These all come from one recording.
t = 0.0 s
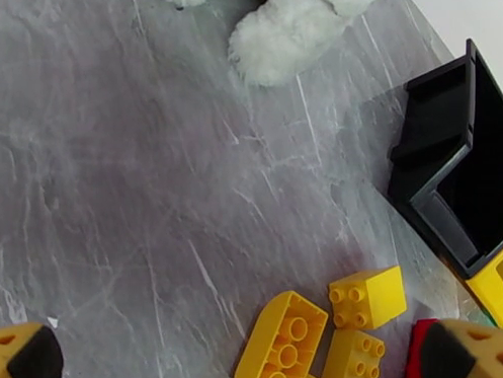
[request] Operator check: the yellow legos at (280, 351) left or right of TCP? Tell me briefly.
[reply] I'm going with right.
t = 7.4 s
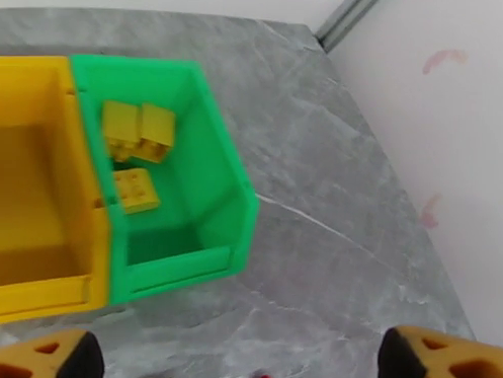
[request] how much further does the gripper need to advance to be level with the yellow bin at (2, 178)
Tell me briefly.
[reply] 194mm more.
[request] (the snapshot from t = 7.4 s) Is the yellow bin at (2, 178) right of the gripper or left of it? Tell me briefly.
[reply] Going by the photo, left.
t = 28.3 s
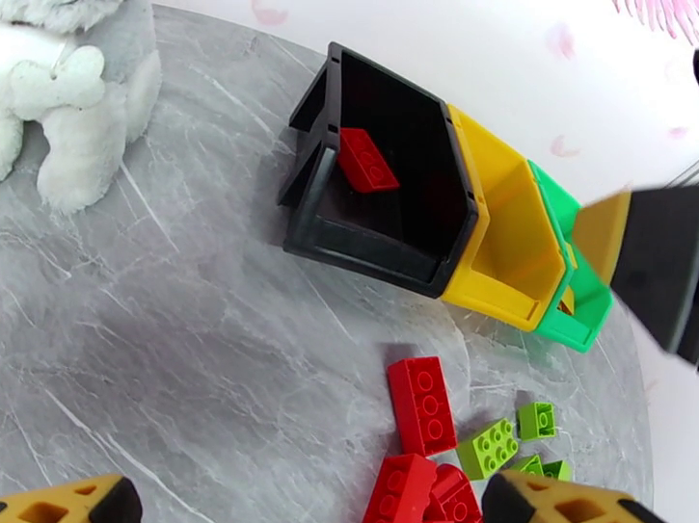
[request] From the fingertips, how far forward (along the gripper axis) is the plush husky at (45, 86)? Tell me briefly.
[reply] Approx. 110mm.
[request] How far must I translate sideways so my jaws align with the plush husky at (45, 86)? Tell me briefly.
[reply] About 128mm left.
